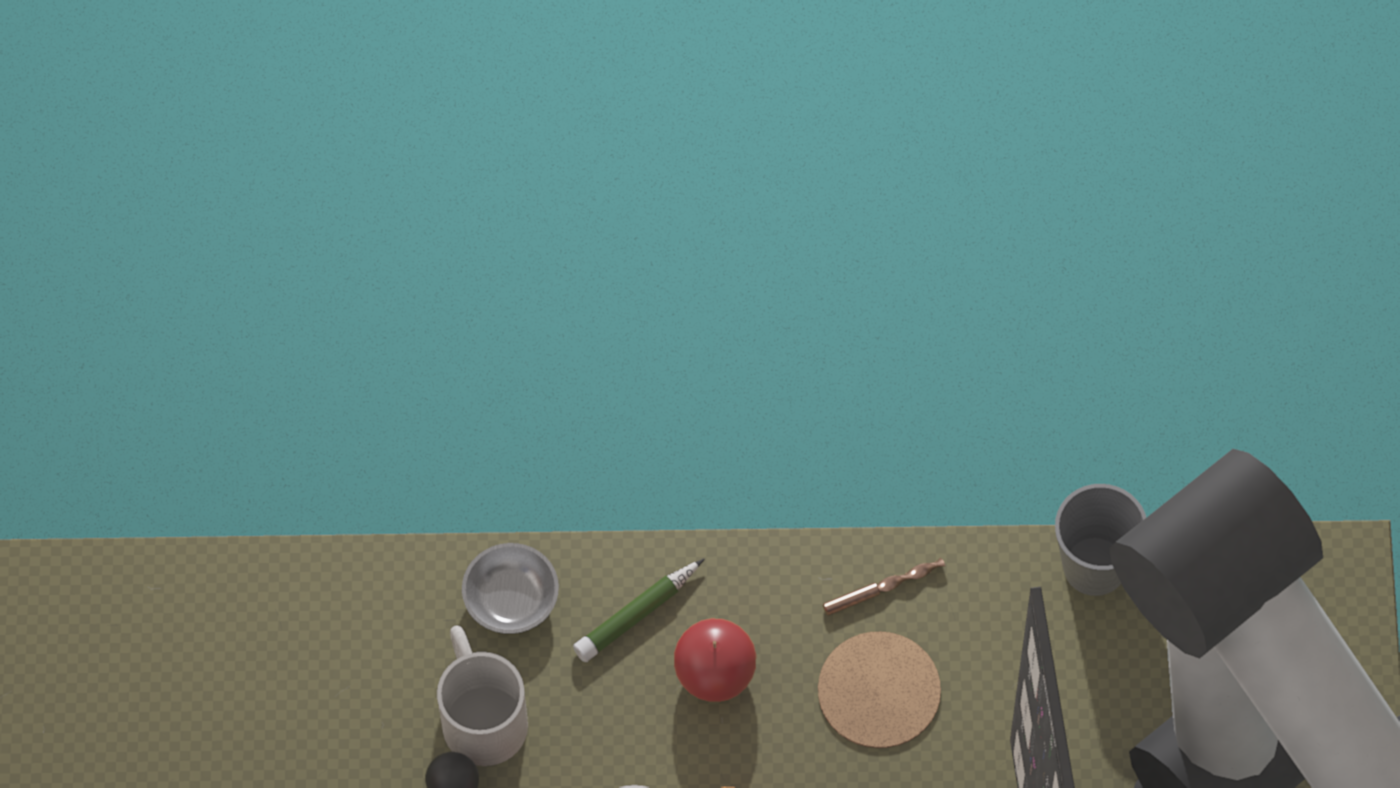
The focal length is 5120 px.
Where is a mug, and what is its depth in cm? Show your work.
Position in the image: (482, 705)
Edge pixels: (475, 653), (489, 765)
Apparent span = sqrt((489 - 475)**2 + (765 - 653)**2) = 113 px
Actual span ~ 9.1 cm
Distance from the camera = focal length * actual span / apparent span = 5120 * 9.1 / 113 = 412.3 cm
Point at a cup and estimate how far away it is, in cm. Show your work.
Position in the image: (1094, 534)
Edge pixels: (1074, 587), (1112, 485)
Apparent span = sqrt((1112 - 1074)**2 + (587 - 485)**2) = 109 px
Actual span ~ 8.9 cm
Distance from the camera = focal length * actual span / apparent span = 5120 * 8.9 / 109 = 418.1 cm
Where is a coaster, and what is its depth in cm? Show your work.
Position in the image: (879, 690)
Edge pixels: (818, 690), (939, 690)
Apparent span = 939 - 818 = 121 px
Actual span ~ 9.7 cm
Distance from the camera = focal length * actual span / apparent span = 5120 * 9.7 / 121 = 410.4 cm
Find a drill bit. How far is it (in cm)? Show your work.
Position in the image: (878, 588)
Edge pixels: (824, 610), (943, 561)
Apparent span = sqrt((943 - 824)**2 + (610 - 561)**2) = 129 px
Actual span ~ 10.5 cm
Distance from the camera = focal length * actual span / apparent span = 5120 * 10.5 / 129 = 416.7 cm
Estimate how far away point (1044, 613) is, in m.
3.688
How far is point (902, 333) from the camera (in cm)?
495.9
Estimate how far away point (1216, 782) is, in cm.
381.1
